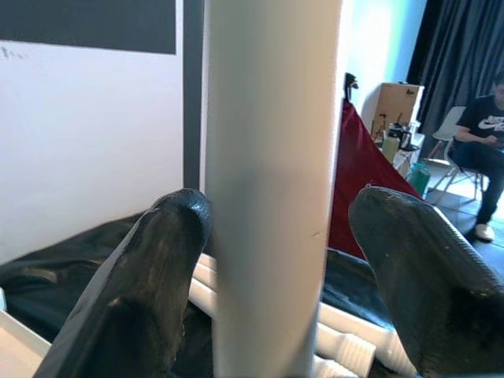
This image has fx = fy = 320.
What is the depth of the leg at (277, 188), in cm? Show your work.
Actual size ≈ 3.7 cm
Opposite edges: (205, 188), (330, 189)
Size in the image = √((330 - 205)² + (189 - 188)²) = 125 px
Depth = focal length · actual size / size in the image = 320 · 3.7 / 125 = 9.5 cm
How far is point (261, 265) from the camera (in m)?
0.092
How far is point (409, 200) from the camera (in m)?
0.079
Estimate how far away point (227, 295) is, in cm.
9.6
